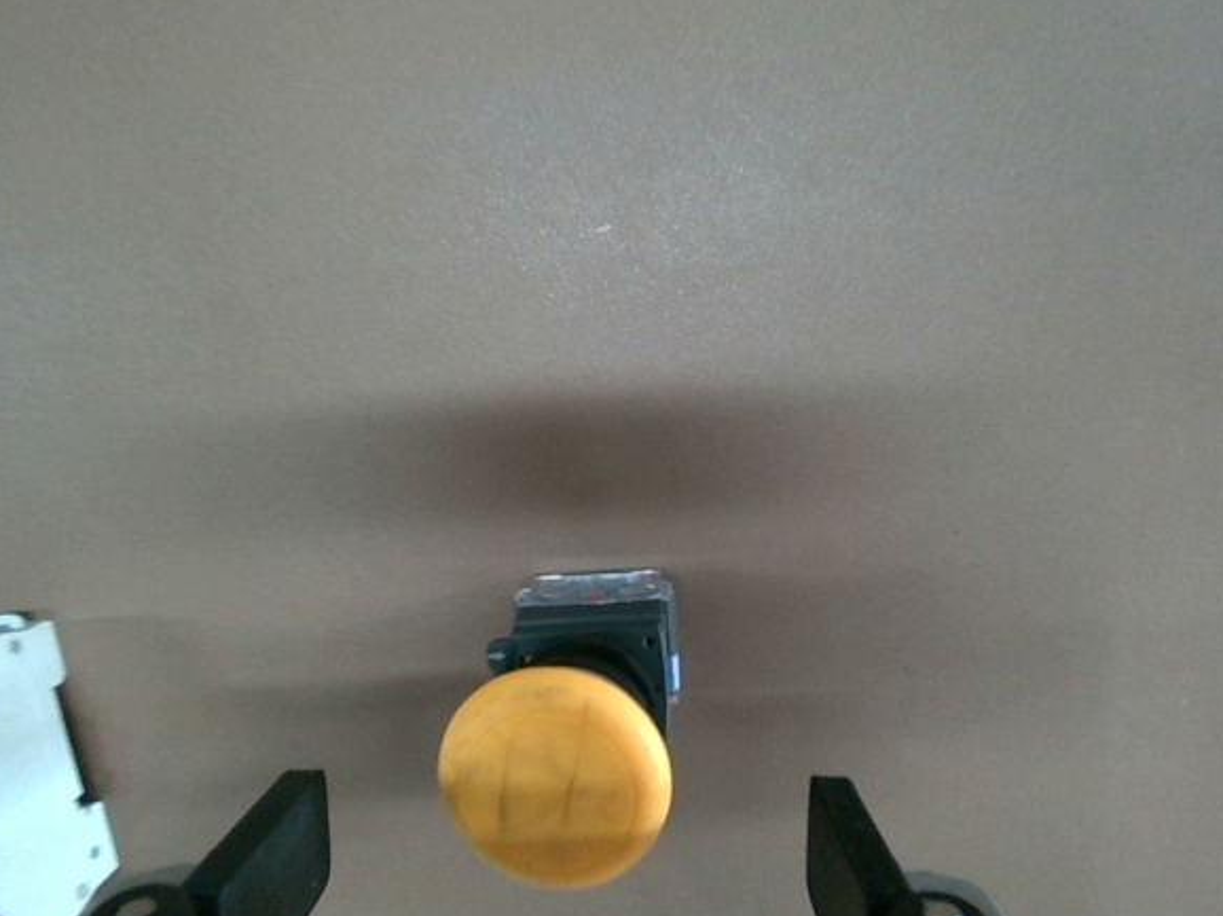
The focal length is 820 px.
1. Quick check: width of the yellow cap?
3.8 centimetres
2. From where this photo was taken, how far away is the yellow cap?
13.1 centimetres
